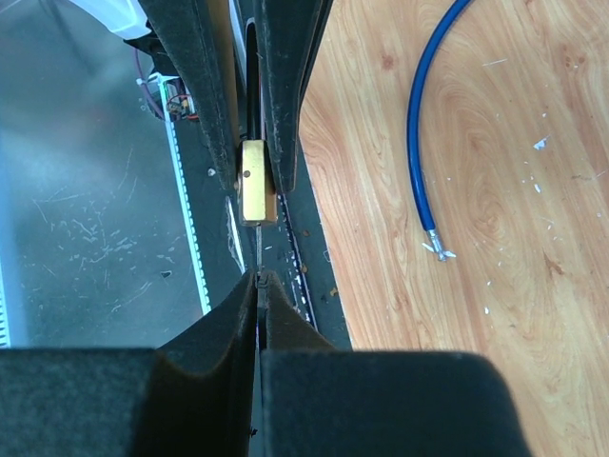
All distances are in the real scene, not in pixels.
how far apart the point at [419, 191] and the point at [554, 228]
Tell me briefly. Best guess: 12.6 centimeters.
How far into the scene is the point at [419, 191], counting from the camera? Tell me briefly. About 42.1 centimeters from the camera.
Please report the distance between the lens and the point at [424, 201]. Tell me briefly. Around 41.9 centimeters.
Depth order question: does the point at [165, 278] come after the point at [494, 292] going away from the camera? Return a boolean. true
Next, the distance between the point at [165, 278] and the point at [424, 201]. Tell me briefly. About 32.3 centimeters, straight-line.
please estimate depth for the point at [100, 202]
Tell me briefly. I'd estimate 54.8 centimeters.
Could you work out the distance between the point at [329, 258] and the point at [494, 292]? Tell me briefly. I get 16.5 centimeters.
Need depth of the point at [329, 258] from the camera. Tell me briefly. Estimated at 45.3 centimeters.
